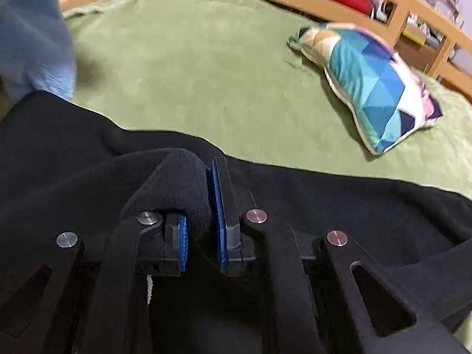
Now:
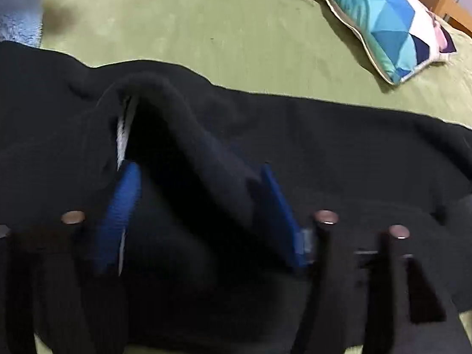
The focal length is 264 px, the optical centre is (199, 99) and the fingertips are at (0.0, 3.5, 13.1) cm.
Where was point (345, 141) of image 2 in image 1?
[329, 205]
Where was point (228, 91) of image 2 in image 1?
[237, 160]
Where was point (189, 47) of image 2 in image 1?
[205, 112]
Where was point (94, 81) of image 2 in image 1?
[127, 143]
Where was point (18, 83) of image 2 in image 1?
[59, 135]
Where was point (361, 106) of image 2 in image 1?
[346, 175]
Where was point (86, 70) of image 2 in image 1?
[120, 131]
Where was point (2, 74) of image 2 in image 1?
[42, 124]
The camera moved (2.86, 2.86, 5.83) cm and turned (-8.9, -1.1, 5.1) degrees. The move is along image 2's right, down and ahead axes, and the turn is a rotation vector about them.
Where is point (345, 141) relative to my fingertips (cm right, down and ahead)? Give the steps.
Match in image 1: (329, 205)
Lens distortion: too large to triangulate
Depth ≈ 23.6 cm
Right of the camera ≈ 14.8 cm
Down from the camera ≈ 4.3 cm
From the fingertips = (right, down, depth) − fingertips = (14.8, 4.3, 23.6) − (0.0, 3.5, 13.1) = (14.8, 0.8, 10.5) cm
Between the fingers? no
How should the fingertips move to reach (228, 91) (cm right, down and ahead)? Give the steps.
Match in image 1: (237, 160)
Lens distortion: too large to triangulate
Depth ≈ 26.8 cm
Right of the camera = (x − centre x) × depth ÷ focal length = (228 − 199) × 26.8 ÷ 264 = 2.9 cm
Down from the camera = (y − centre y) × depth ÷ focal length = (91 − 99) × 26.8 ÷ 264 = -0.8 cm
From the fingertips = (right, down, depth) − fingertips = (2.9, -0.8, 26.8) − (0.0, 3.5, 13.1) = (2.9, -4.3, 13.7) cm
Between the fingers? no
